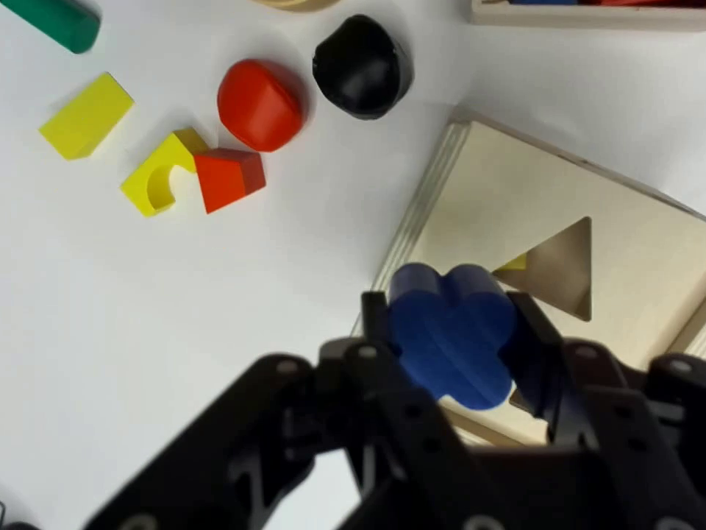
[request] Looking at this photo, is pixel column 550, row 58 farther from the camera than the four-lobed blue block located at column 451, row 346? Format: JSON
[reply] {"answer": true}
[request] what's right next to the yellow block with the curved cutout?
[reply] a small red block is touching it.
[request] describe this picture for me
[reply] a black gripper is holding a block over a wooden shape-sorter box, with colourful blocks scattered on a white surface nearby.
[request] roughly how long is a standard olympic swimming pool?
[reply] 50 metres
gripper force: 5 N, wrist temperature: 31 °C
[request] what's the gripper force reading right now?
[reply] the gripper force is 5 N.
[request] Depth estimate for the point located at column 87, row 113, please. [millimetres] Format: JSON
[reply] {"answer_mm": 387}
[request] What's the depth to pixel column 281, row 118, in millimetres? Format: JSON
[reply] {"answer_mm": 335}
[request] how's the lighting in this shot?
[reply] bright, with soft shadows
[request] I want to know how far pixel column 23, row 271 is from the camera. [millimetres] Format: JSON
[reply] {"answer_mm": 460}
